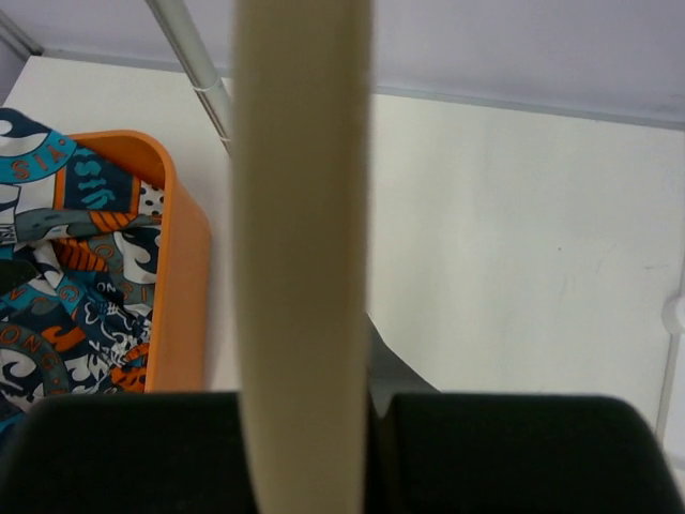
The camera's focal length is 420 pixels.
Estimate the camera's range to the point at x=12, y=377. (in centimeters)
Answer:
Its depth is about 46.9 cm.
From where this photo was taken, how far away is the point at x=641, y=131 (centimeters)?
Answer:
That's 60.6 cm.
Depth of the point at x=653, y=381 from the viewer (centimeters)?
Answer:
50.0 cm, roughly.
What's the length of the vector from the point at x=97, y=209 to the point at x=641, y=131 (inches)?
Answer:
approx 29.8 in
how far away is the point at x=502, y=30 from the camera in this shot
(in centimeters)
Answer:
53.8 cm, roughly.
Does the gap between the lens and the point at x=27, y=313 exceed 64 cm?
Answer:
no
